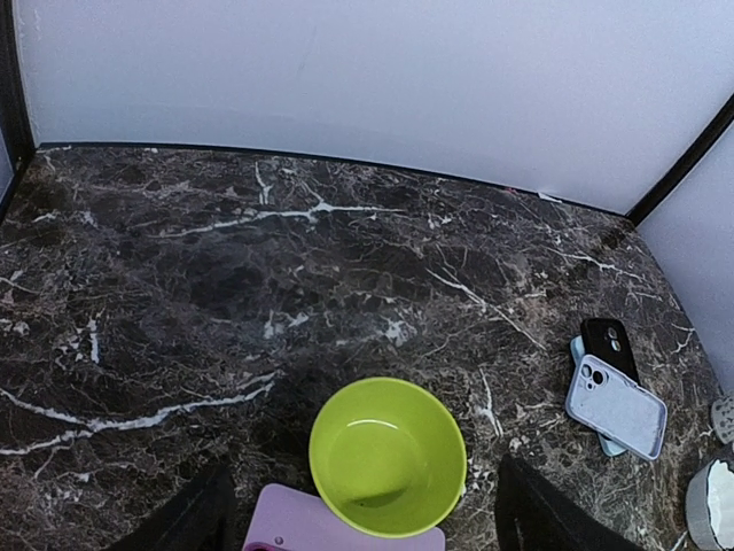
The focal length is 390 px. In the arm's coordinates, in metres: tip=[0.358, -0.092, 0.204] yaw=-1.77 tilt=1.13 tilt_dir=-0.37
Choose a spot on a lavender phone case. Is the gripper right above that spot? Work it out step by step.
Lavender phone case: at (291, 521)
Spot straight below the gripper: (274, 521)
Gap right in the image ≈ 0.012 m
Gap up in the image ≈ 0.001 m
Image right, in the arm's axes = (cos(yaw), sin(yaw)) = (cos(-1.77), sin(-1.77)) = (-0.198, -0.980)
Image up, in the arm's axes = (-sin(yaw), cos(yaw)) = (0.980, -0.198)
Move = gap right · image right + gap up · image up = 0.012 · (-0.198, -0.980) + 0.001 · (0.980, -0.198) = (-0.001, -0.012) m
Goal = tip + move = (0.358, -0.092) + (-0.001, -0.012) = (0.357, -0.104) m
Distance to move = √((-0.001)² + (-0.012)²) = 0.012 m
Lined up (within 0.02 m)? 0.012 < 0.02, so yes
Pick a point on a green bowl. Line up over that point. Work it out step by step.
Green bowl: at (385, 447)
Spot straight below the gripper: (274, 521)
Gap right in the image ≈ 0.081 m
Gap up in the image ≈ 0.061 m
Image right, in the arm's axes = (cos(yaw), sin(yaw)) = (cos(-1.77), sin(-1.77)) = (-0.198, -0.980)
Image up, in the arm's axes = (-sin(yaw), cos(yaw)) = (0.980, -0.198)
Move = gap right · image right + gap up · image up = 0.081 · (-0.198, -0.980) + 0.061 · (0.980, -0.198) = (0.044, -0.091) m
Goal = tip + move = (0.358, -0.092) + (0.044, -0.091) = (0.402, -0.183) m
Distance to move = √(0.044² + (-0.091)²) = 0.101 m
Lined up to begin with (within 0.02 m)? 0.101 ≥ 0.02, so no
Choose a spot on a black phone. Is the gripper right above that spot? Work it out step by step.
Black phone: at (604, 338)
Spot straight below the gripper: (274, 521)
Gap right in the image ≈ 0.375 m
Gap up in the image ≈ 0.189 m
Image right, in the arm's axes = (cos(yaw), sin(yaw)) = (cos(-1.77), sin(-1.77)) = (-0.198, -0.980)
Image up, in the arm's axes = (-sin(yaw), cos(yaw)) = (0.980, -0.198)
Move = gap right · image right + gap up · image up = 0.375 · (-0.198, -0.980) + 0.189 · (0.980, -0.198) = (0.111, -0.405) m
Goal = tip + move = (0.358, -0.092) + (0.111, -0.405) = (0.469, -0.497) m
Distance to move = √(0.111² + (-0.405)²) = 0.420 m
Lined up (within 0.02 m)? 0.420 ≥ 0.02, so no
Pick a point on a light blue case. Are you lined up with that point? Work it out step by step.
Light blue case: at (610, 447)
Spot straight below the gripper: (274, 521)
Gap right in the image ≈ 0.357 m
Gap up in the image ≈ 0.056 m
Image right, in the arm's axes = (cos(yaw), sin(yaw)) = (cos(-1.77), sin(-1.77)) = (-0.198, -0.980)
Image up, in the arm's axes = (-sin(yaw), cos(yaw)) = (0.980, -0.198)
Move = gap right · image right + gap up · image up = 0.357 · (-0.198, -0.980) + 0.056 · (0.980, -0.198) = (-0.016, -0.361) m
Goal = tip + move = (0.358, -0.092) + (-0.016, -0.361) = (0.342, -0.453) m
Distance to move = √((-0.016)² + (-0.361)²) = 0.361 m
Lined up (within 0.02 m)? 0.361 ≥ 0.02, so no
